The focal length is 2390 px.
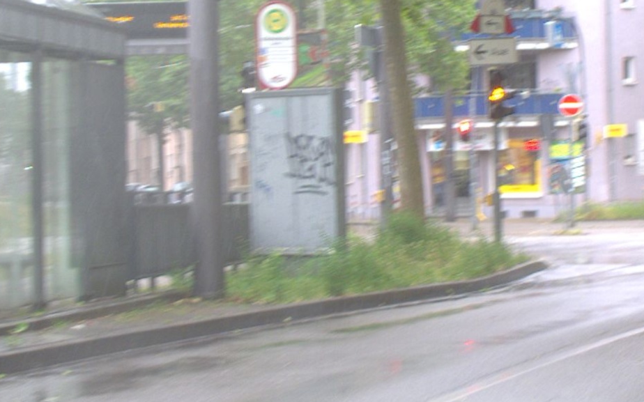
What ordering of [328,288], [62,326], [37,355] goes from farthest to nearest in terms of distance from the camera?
1. [328,288]
2. [62,326]
3. [37,355]

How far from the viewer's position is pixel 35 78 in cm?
1944

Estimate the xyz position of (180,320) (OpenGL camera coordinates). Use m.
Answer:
(-1.24, -1.05, -20.98)

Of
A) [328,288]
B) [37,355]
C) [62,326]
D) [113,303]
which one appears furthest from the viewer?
[328,288]

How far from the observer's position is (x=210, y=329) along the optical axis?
21.2 meters

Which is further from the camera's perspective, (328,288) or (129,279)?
(328,288)

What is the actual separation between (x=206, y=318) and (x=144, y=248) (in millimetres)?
1462

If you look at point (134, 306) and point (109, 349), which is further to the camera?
point (134, 306)

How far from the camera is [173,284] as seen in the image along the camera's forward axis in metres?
23.9

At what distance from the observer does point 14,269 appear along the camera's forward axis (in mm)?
19039

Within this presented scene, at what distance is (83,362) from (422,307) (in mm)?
9024

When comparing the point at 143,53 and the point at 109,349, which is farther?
the point at 143,53

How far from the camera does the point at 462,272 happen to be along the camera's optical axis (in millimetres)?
31896

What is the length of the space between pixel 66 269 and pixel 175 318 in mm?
1447

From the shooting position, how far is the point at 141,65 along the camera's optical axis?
74.6 feet

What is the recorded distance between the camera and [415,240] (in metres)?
32.5

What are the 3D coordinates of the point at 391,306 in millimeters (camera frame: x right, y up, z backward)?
(751, -1132, -25840)

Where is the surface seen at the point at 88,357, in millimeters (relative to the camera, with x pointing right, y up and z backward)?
(-1784, -1184, -18240)

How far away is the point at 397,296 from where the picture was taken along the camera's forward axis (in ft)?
87.1

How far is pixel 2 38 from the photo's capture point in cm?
1880

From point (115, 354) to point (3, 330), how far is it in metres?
1.08

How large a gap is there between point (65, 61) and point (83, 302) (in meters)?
3.16

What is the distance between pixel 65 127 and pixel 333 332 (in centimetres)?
314
